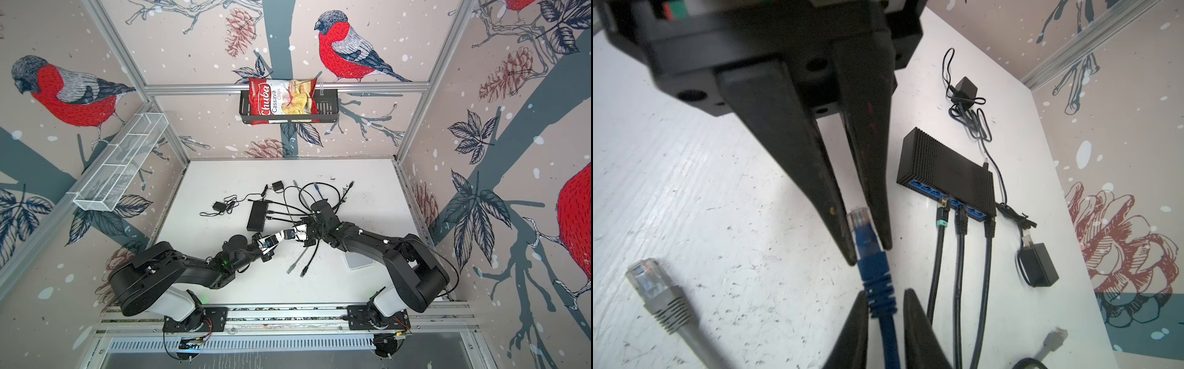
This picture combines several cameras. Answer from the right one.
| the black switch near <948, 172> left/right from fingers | Right 79 mm. |
